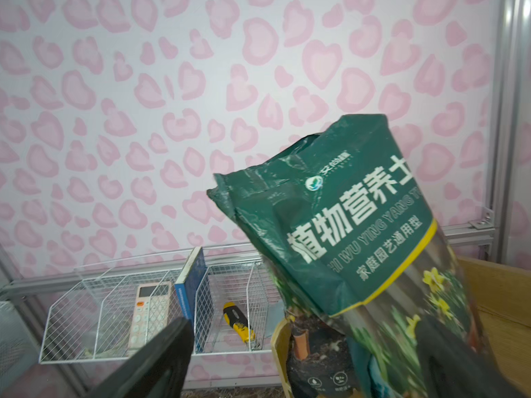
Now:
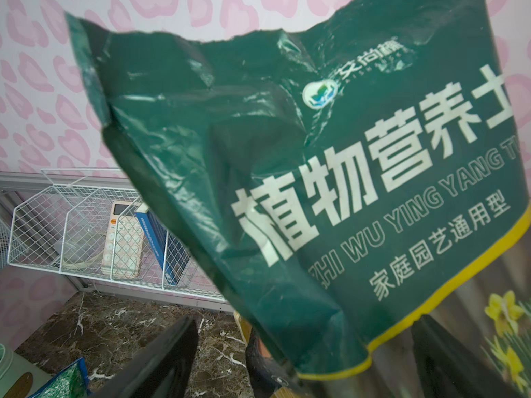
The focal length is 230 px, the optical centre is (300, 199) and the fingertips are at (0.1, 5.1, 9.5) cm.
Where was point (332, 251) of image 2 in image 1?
[335, 259]
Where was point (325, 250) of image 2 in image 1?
[331, 258]
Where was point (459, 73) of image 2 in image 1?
[380, 161]
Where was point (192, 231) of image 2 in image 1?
[273, 253]
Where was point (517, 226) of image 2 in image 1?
[428, 232]
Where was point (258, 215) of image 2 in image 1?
[298, 243]
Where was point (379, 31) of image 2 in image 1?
[337, 149]
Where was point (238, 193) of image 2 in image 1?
[288, 234]
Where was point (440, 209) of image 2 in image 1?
[385, 230]
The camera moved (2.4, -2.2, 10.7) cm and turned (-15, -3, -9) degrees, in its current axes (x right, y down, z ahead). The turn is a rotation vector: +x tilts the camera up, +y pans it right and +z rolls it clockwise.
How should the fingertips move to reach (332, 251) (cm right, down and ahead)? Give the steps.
Match in image 1: (335, 259)
Lens distortion: small
Without the rotation = (335, 259) rotated by (15, 3, 9) degrees = (341, 203)
Disparity in y = 203 - 251 = -48 px
Pixels from centre = 203 - 199 = 4 px
Depth = (focal length × move down - pixels from centre × move ahead) / disparity = (230 × (-2.2) - 4 × 10.7) / (-48) = (-506 - 42.8) / (-48) = -548.8 / (-48) = 11.4 cm
Right of the camera ≈ 1.6 cm
Down from the camera ≈ 2.4 cm
Offset = (right, down, depth) - fingertips = (1.6, 2.4, 11.4) - (0.1, 5.1, 9.5) = (1.5, -2.7, 1.9) cm
Would closing now pinch that exact spot? no
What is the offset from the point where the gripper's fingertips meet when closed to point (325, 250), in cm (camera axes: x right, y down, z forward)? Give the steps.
Match in image 1: (331, 258)
Lens distortion: small
Without the rotation = (331, 258) rotated by (15, 3, 9) degrees = (337, 202)
Disparity in y = 202 - 250 = -48 px
Pixels from centre = 202 - 199 = 3 px
Depth = (focal length × move down - pixels from centre × move ahead) / disparity = (230 × (-2.2) - 3 × 10.7) / (-48) = (-506 - 32.1) / (-48) = -538.1 / (-48) = 11.2 cm
Right of the camera ≈ 1.2 cm
Down from the camera ≈ 2.3 cm
Offset = (right, down, depth) - fingertips = (1.2, 2.3, 11.2) - (0.1, 5.1, 9.5) = (1.1, -2.8, 1.7) cm
Would closing now pinch that exact spot? no
